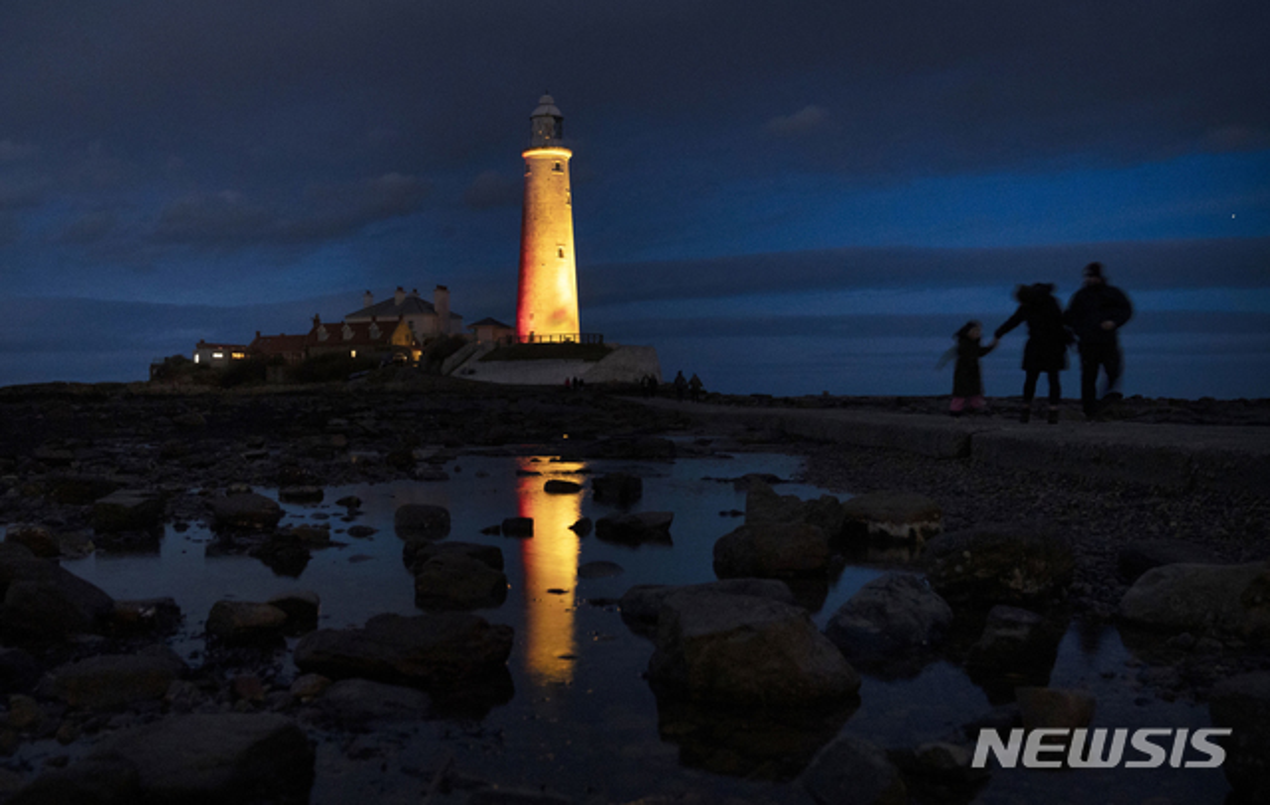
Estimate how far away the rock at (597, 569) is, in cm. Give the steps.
Edge pixels: (577, 572), (622, 567)
Actual size ~ 31.3 cm
Apparent size = sqrt((622 - 577)**2 + (572 - 567)**2) = 45 px
Focal length ~ 920 px
Distance from the camera = focal length * actual size / apparent size = 920 * 31.3 / 45 = 639.9 cm
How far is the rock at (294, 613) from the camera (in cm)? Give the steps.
Edge pixels: (265, 602), (320, 602)
Actual size ~ 29.0 cm
Apparent size = 320 - 265 = 55 px
Distance from the camera = focal length * actual size / apparent size = 920 * 29.0 / 55 = 485.1 cm
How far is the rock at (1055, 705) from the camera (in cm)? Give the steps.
Edge pixels: (1016, 706), (1096, 706)
Actual size ~ 29.1 cm
Apparent size = 1096 - 1016 = 80 px
Distance from the camera = focal length * actual size / apparent size = 920 * 29.1 / 80 = 334.6 cm
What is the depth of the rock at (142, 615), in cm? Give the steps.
Edge pixels: (110, 615), (181, 615)
Actual size ~ 36.8 cm
Apparent size = 181 - 110 = 71 px
Distance from the camera = focal length * actual size / apparent size = 920 * 36.8 / 71 = 476.8 cm
